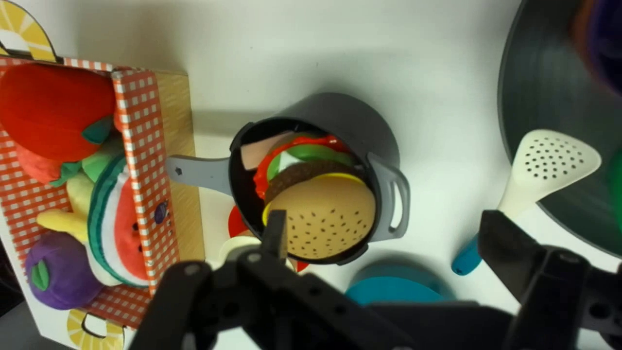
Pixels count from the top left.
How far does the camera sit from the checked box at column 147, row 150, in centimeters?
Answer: Its depth is about 28.6 cm.
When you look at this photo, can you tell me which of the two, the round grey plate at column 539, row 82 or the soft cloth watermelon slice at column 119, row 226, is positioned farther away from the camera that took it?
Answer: The soft cloth watermelon slice is farther.
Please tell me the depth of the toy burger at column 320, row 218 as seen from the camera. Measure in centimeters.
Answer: I'd say 20.9 cm.
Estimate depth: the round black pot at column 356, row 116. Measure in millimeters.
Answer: Somewhere near 248 mm.
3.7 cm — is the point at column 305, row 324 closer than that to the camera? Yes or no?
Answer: no
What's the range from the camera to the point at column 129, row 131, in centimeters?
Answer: Depth: 26.1 cm.
